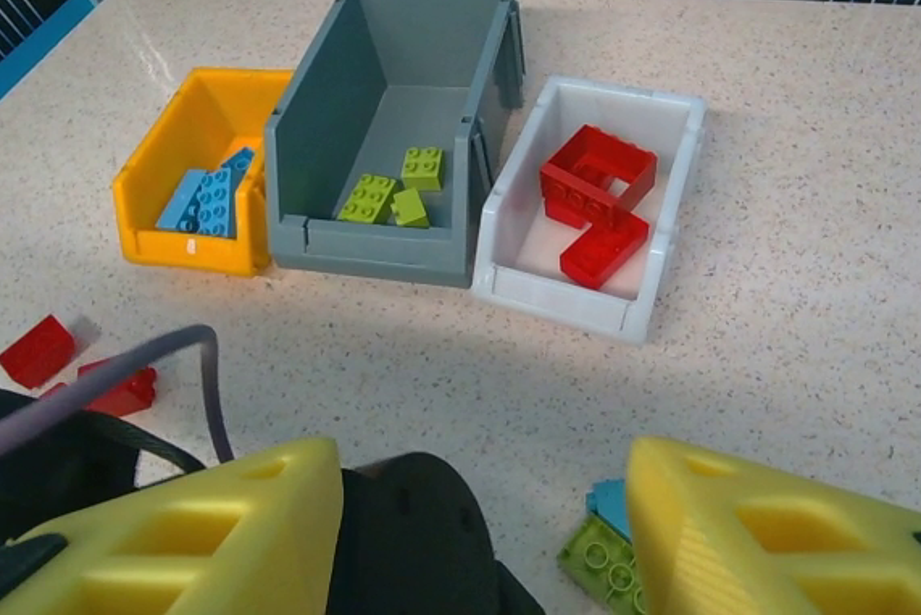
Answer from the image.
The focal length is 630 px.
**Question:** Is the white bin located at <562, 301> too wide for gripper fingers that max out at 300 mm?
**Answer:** no

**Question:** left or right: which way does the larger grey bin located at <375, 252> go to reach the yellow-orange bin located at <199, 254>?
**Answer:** left

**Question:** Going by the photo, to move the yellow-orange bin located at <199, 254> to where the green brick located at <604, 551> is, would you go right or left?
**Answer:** right

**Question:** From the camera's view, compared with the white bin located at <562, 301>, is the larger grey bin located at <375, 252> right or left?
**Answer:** left

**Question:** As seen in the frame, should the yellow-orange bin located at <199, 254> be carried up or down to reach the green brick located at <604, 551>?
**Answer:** down

